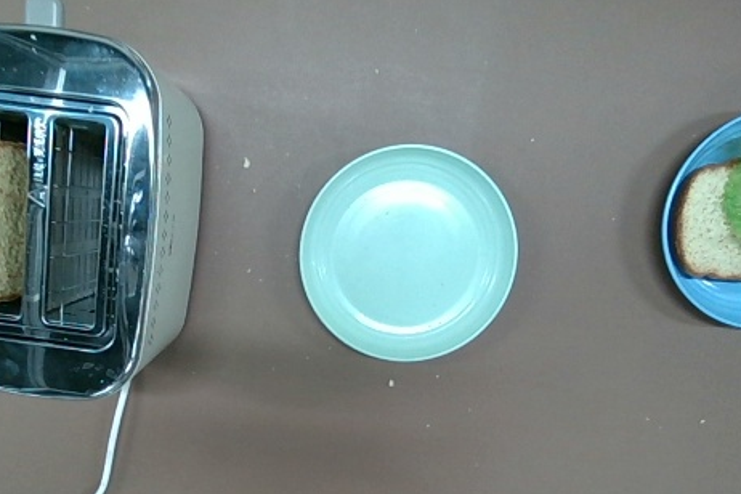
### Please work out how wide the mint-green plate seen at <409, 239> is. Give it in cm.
19.8 centimetres

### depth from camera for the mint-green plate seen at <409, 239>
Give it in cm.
58.2 centimetres

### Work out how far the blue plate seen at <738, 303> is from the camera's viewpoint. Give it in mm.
577 millimetres

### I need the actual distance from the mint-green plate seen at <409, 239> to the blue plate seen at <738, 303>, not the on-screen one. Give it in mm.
314 millimetres

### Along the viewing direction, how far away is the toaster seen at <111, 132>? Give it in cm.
40.3 centimetres

